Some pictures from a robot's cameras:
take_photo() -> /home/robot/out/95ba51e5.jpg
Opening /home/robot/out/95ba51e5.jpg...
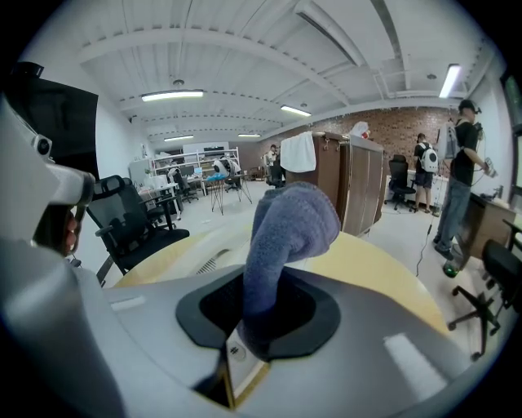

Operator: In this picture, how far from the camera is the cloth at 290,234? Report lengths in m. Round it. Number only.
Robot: 0.08
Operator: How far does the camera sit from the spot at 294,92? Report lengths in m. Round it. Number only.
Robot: 2.56
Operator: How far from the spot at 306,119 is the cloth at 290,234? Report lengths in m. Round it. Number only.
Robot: 5.40
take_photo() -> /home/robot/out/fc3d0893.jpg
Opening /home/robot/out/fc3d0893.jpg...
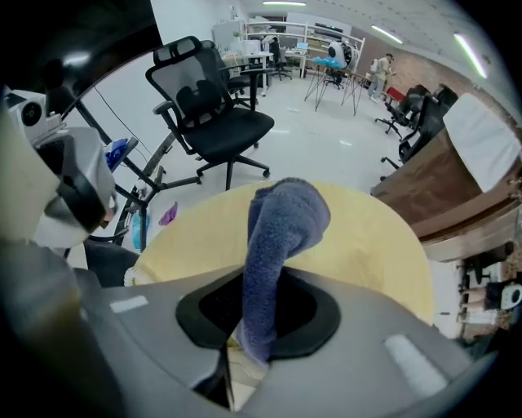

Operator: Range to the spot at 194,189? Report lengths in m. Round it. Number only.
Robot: 1.01
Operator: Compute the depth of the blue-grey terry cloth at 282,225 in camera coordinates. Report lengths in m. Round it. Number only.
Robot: 0.08
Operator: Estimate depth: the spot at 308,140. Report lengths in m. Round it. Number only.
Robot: 1.28
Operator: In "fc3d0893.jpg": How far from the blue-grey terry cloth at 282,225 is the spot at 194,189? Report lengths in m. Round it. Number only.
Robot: 1.13
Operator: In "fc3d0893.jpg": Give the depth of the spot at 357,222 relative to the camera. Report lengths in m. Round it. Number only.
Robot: 0.15
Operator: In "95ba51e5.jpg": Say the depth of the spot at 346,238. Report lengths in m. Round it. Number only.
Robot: 0.27
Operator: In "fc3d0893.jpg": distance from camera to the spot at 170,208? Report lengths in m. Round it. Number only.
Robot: 0.94
